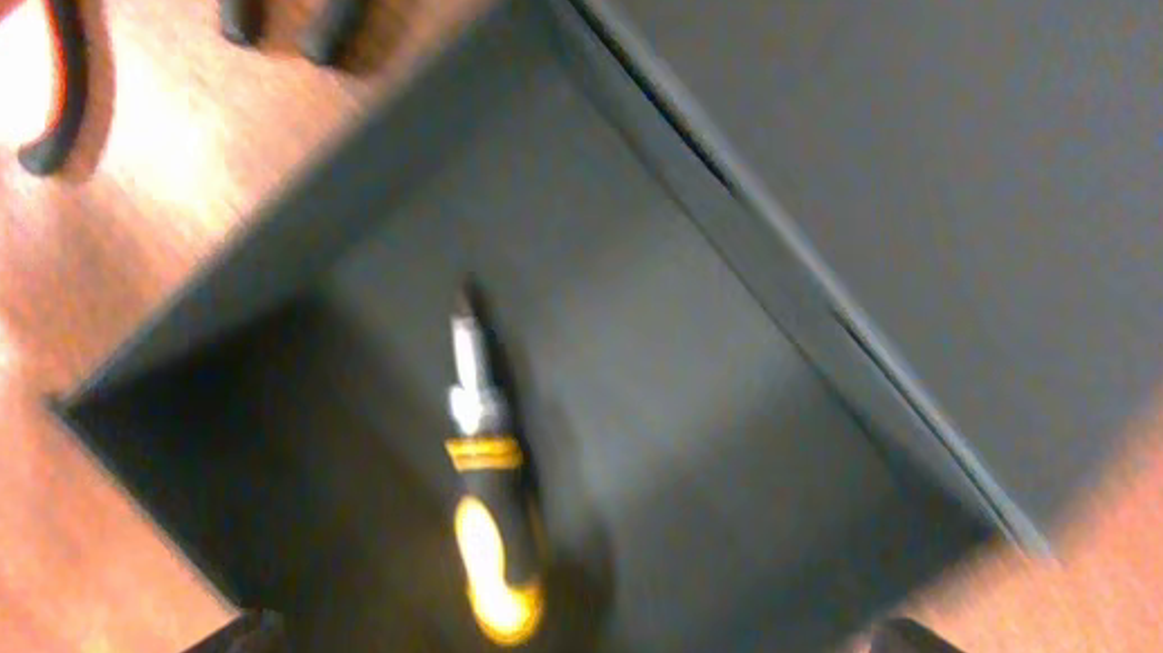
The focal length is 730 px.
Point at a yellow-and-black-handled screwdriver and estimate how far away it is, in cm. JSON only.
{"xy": [497, 512], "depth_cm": 24.6}
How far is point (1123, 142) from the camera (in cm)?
20.9
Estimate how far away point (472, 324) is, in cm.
25.7
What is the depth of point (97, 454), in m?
0.203
